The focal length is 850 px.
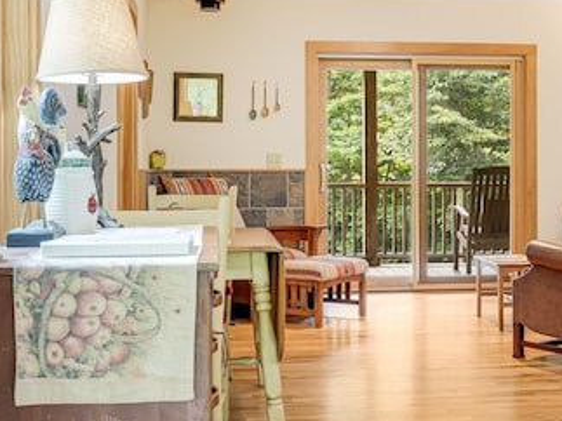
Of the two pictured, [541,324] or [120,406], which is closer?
[120,406]

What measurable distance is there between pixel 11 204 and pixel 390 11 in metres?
4.68

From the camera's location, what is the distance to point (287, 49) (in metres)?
6.60

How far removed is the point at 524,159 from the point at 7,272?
5.74 metres

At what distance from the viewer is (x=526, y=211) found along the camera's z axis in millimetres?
6716

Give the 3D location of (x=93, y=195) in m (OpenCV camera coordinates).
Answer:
(-0.46, -0.04, 2.12)

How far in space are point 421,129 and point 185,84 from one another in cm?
191

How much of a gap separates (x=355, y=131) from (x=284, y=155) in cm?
74

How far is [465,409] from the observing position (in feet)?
11.7

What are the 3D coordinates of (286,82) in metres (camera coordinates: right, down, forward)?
(0.04, -1.00, 6.59)

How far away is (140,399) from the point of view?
1587 millimetres

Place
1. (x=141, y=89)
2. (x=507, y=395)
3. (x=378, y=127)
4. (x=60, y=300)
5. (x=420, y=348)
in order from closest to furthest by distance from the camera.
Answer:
(x=60, y=300), (x=507, y=395), (x=420, y=348), (x=141, y=89), (x=378, y=127)

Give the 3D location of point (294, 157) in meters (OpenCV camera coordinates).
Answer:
(0.11, -0.41, 6.61)

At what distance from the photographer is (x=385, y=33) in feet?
21.7

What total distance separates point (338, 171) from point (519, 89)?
1.64 m

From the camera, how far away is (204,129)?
6581 millimetres

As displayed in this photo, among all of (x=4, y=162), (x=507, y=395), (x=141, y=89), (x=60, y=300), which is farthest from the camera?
(x=141, y=89)

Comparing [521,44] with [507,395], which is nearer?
[507,395]

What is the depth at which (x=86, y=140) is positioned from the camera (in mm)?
2232

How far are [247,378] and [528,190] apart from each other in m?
3.40

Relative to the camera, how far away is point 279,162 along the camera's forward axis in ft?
21.7

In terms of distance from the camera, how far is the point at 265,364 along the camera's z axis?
10.5 feet

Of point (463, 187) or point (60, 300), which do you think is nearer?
point (60, 300)
